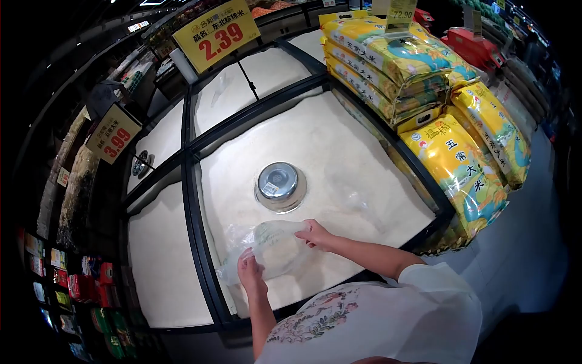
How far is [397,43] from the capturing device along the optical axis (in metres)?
0.42

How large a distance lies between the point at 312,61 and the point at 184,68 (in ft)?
3.29

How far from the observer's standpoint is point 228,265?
0.54 meters

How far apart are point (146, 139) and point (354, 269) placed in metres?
1.75

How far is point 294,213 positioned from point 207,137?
53.8 centimetres

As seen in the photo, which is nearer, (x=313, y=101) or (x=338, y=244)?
(x=338, y=244)

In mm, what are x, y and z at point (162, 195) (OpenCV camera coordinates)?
(-792, 110, 893)

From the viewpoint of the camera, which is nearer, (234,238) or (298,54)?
(234,238)

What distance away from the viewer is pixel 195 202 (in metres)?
0.66

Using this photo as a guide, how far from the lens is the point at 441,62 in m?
0.40

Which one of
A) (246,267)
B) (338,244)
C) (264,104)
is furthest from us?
(264,104)

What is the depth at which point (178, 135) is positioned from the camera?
1.09 metres

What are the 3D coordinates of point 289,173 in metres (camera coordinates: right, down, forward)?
(-0.025, -0.012, 0.662)

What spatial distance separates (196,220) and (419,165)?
0.80 m

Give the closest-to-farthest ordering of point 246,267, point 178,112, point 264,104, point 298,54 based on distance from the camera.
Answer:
point 246,267 < point 264,104 < point 298,54 < point 178,112

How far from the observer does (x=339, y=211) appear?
61.0cm

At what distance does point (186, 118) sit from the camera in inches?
36.00

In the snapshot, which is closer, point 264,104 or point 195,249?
point 195,249

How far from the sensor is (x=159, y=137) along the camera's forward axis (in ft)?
3.78

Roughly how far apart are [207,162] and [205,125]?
10.01 inches

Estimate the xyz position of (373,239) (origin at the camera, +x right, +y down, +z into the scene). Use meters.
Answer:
(0.240, 0.196, 0.530)

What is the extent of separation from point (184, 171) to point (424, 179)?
939 mm

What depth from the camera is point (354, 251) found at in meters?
0.41
